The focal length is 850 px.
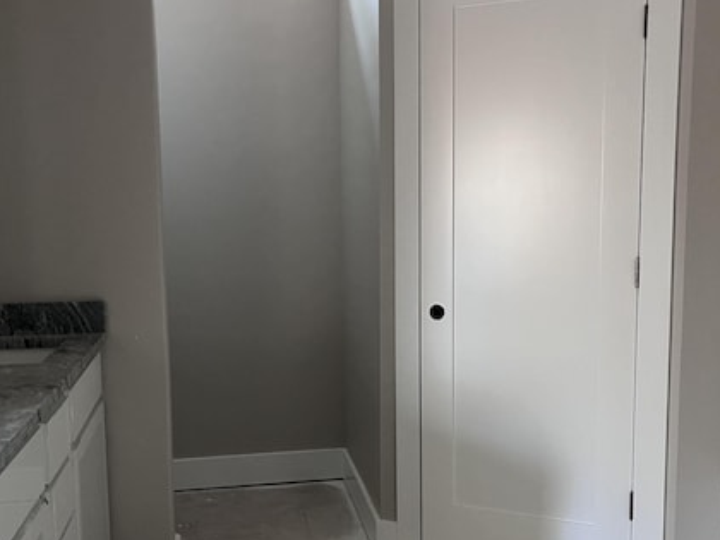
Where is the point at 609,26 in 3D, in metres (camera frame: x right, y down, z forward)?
(0.73, -0.71, 2.53)

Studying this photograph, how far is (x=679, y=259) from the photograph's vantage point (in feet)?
8.12

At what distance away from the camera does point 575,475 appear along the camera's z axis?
2673 mm

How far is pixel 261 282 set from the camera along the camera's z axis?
3.76 m

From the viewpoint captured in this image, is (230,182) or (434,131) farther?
(230,182)

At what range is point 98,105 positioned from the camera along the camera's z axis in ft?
8.55

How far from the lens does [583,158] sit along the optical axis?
2577mm

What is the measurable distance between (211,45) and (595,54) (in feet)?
5.68

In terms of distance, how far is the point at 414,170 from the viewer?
2785 millimetres

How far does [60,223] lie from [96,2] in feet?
2.18

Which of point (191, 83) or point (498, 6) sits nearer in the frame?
point (498, 6)

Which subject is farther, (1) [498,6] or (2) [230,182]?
(2) [230,182]

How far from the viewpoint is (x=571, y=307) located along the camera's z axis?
2628 millimetres

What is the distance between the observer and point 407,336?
112 inches

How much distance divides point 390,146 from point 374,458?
45.2 inches

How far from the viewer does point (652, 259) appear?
250 centimetres

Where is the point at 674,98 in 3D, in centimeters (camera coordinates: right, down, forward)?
(90, -49, 246)

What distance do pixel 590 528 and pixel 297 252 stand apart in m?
1.75

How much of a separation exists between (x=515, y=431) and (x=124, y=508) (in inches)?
50.3

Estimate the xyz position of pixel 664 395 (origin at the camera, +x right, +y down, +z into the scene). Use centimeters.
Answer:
(90, 37, 251)

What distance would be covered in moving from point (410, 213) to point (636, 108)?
76 centimetres
